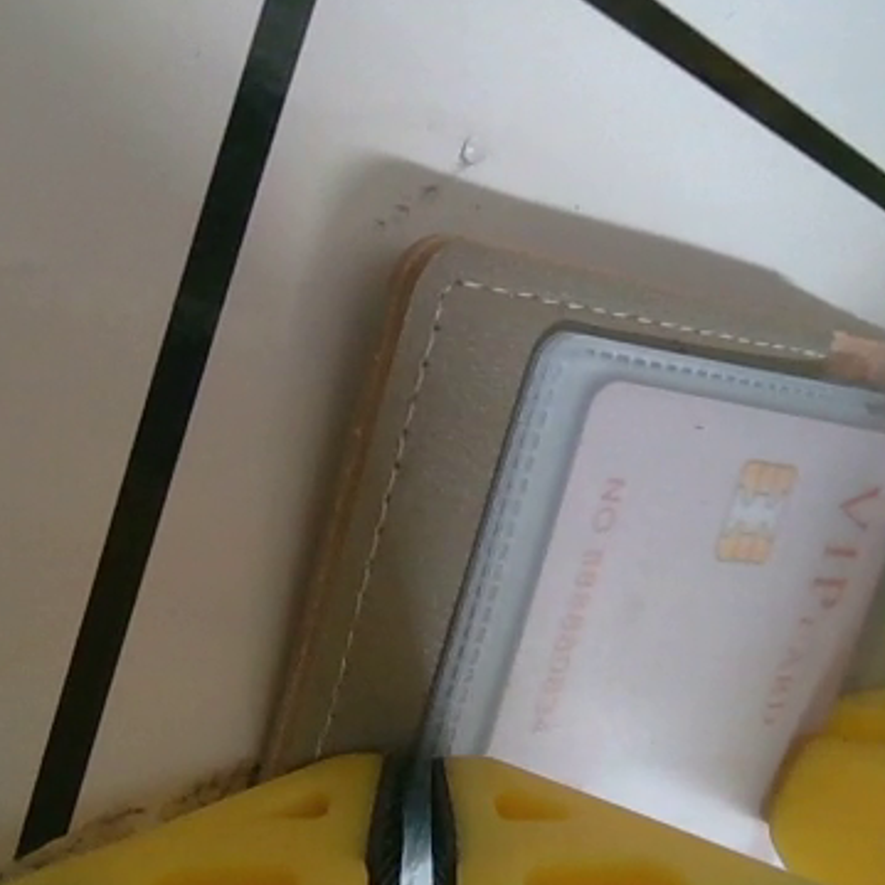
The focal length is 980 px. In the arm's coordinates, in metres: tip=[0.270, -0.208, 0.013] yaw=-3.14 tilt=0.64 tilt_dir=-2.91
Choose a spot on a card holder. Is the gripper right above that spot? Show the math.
Card holder: pixel (417, 489)
Spot straight below the gripper: (414, 799)
Offset right in the image ≈ 0.001 m
Offset up in the image ≈ 0.031 m
Image right, in the arm's axes = (cos(yaw), sin(yaw)) = (cos(-3.14), sin(-3.14)) = (-1.000, -0.002)
Image up, in the arm's axes = (-sin(yaw), cos(yaw)) = (0.002, -1.000)
Move = offset right × image right + offset up × image up = 0.001 × (-1.000, -0.002) + 0.031 × (0.002, -1.000) = (-0.001, -0.031) m
Goal = tip + move = (0.270, -0.208) + (-0.001, -0.031) = (0.269, -0.239) m
Distance to move = √((-0.001)² + (-0.031)²) = 0.031 m
Lined up (within 0.02 m)? 0.031 ≥ 0.02, so no
